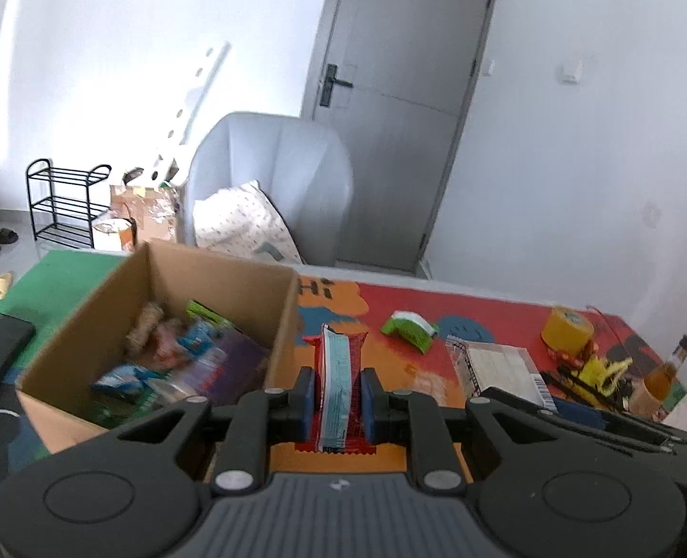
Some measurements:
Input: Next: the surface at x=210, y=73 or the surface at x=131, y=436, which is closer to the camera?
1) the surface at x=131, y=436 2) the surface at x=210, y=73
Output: 1
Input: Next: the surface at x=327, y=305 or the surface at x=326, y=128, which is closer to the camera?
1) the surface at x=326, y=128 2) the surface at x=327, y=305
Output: 2
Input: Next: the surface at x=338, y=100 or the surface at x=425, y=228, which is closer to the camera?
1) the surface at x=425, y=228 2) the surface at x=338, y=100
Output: 2
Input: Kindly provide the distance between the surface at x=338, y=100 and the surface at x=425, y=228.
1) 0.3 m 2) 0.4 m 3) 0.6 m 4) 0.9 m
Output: 4
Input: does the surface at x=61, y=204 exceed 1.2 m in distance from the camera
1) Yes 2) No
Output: 1
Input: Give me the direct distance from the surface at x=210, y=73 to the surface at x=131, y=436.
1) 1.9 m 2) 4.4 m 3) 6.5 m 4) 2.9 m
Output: 1
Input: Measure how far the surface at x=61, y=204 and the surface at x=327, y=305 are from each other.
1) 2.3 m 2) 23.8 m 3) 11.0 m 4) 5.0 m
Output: 1
